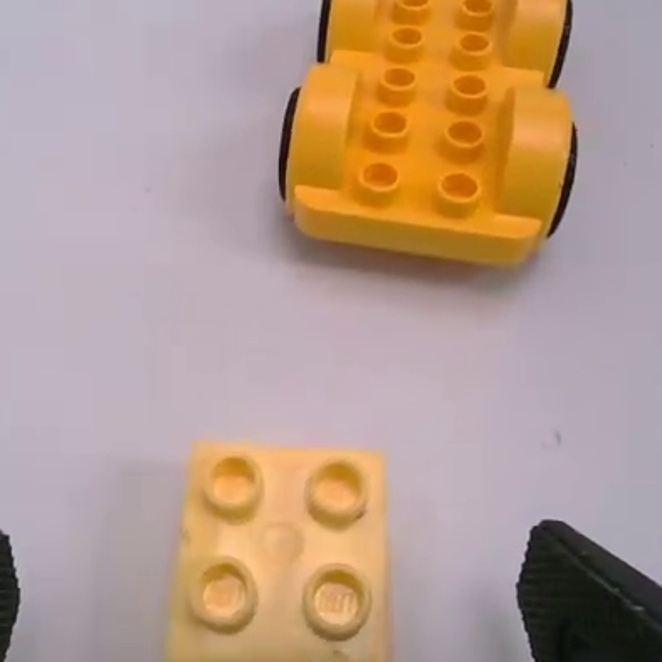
Fingertips to the yellow block at pixel (279,604): how far? No need to be exact.

6 mm

